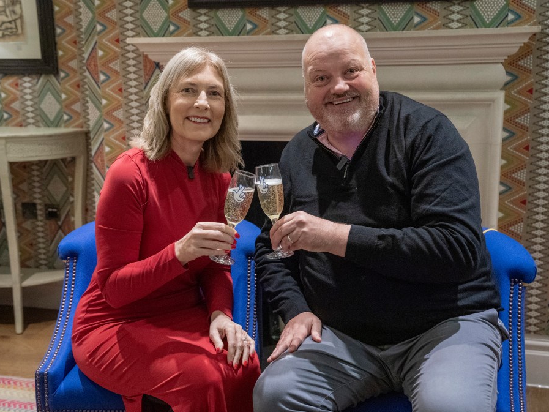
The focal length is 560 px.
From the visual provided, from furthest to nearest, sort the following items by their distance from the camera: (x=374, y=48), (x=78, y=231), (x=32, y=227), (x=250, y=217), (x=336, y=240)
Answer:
(x=32, y=227) > (x=250, y=217) > (x=374, y=48) > (x=78, y=231) > (x=336, y=240)

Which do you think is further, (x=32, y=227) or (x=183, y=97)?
(x=32, y=227)

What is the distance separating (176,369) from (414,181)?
81 cm

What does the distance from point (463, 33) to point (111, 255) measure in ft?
5.20

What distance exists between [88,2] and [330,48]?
5.67 ft

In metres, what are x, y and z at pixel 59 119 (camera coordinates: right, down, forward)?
(-1.23, -0.49, 3.20)

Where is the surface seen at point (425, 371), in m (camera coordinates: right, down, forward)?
(0.37, 0.41, 1.37)

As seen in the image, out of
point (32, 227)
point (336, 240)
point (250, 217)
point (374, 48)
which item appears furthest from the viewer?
point (32, 227)

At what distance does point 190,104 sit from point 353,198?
54cm

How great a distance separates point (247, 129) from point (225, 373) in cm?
134

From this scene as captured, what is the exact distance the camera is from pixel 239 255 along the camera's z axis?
185 cm

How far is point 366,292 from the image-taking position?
60.1 inches

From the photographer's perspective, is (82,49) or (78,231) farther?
(82,49)

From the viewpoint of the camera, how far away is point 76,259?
5.86 ft

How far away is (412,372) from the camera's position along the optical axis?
56.0 inches

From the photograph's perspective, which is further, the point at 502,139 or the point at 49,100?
the point at 49,100

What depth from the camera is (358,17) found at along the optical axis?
237 cm

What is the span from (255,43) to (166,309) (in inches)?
50.8

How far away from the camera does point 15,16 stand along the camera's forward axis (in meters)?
3.09

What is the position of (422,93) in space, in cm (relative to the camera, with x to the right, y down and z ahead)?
(62, -47, 232)

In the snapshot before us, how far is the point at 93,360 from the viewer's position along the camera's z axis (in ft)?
4.98

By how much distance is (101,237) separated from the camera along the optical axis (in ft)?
4.93

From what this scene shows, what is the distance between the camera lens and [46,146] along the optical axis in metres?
2.92
